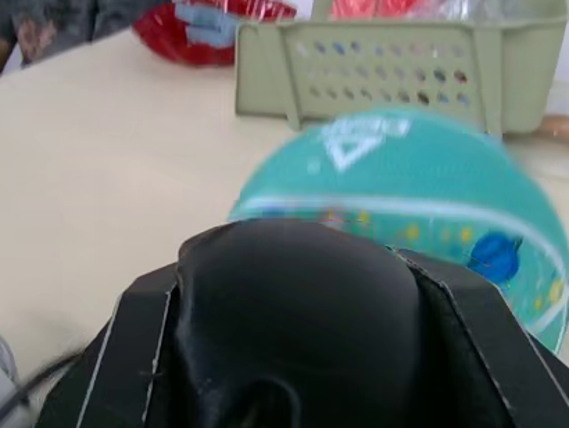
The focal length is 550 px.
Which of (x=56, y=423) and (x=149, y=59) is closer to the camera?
(x=56, y=423)

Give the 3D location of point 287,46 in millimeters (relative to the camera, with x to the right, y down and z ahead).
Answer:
(2, -166, 544)

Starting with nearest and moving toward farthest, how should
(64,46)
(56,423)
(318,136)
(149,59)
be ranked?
(56,423) < (318,136) < (149,59) < (64,46)

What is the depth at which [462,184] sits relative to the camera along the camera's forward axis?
227mm

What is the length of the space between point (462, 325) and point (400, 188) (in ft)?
0.545

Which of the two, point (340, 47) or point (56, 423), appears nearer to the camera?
point (56, 423)

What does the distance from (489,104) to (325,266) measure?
1.562ft

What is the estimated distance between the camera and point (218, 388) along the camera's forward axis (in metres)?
0.060

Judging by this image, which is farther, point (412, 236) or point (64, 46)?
point (64, 46)

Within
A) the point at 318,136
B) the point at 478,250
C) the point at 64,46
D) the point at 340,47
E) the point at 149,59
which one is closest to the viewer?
the point at 478,250

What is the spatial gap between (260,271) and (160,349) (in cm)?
1.6

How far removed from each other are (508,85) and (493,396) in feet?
1.584

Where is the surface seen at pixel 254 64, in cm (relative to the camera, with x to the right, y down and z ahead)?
(-3.2, -15.5, 56.9)

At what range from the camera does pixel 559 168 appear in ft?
1.616

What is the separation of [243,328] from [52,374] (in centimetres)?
18.4

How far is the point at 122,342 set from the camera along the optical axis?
0.063 meters

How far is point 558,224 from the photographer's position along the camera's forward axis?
0.253 metres

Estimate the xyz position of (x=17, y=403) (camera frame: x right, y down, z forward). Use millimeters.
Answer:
(-106, 75, 202)

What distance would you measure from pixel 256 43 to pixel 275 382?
1.744 ft

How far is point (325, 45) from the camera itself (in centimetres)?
53.3

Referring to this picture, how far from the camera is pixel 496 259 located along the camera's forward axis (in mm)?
219

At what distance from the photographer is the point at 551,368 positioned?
0.062 m

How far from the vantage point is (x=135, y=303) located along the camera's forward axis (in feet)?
0.227
